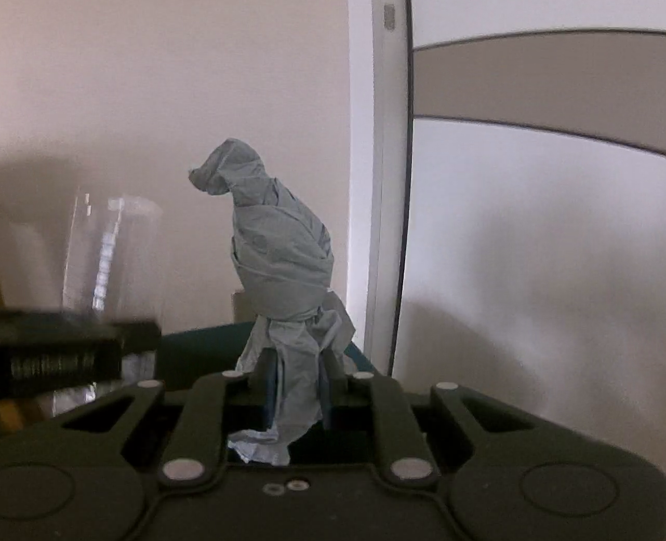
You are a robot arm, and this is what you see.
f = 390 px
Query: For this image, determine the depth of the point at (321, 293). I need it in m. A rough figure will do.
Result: 0.13
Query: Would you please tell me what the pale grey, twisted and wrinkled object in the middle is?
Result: It looks like a crumpled, twisted piece of thin paper or tissue.
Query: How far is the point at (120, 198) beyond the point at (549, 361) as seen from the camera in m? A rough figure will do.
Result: 0.12
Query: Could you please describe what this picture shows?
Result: A black gripper is at a twisted piece of pale grey, paper-like material, with a clear object to the left and a plain wall and a white panel with a grey band behind.
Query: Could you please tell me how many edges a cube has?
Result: Twelve edges
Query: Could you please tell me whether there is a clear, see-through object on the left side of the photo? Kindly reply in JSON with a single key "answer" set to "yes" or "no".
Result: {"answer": "yes"}
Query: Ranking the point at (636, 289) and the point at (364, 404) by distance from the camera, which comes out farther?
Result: point at (636, 289)
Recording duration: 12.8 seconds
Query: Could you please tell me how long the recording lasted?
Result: The recording lasted 12.8 seconds.
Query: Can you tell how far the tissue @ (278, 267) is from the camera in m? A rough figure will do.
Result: 0.12
